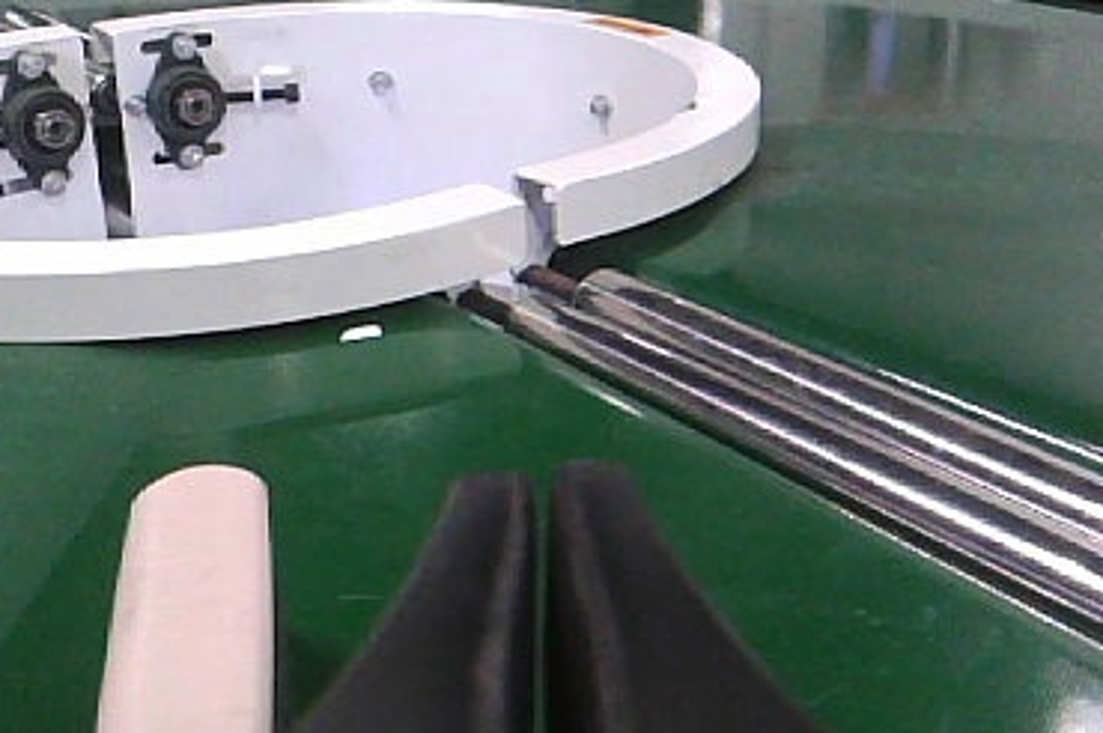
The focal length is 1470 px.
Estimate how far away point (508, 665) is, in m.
0.091
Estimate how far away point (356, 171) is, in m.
1.171
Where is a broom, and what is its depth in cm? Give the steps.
Position in the image: (186, 674)
Edge pixels: (103, 682), (273, 690)
Size in pixels = sqrt((273 - 103)**2 + (690 - 682)**2) = 170 px
Actual size ~ 4.0 cm
Depth = focal length * actual size / size in pixels = 1470 * 4.0 / 170 = 34.6 cm
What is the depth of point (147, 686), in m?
0.324
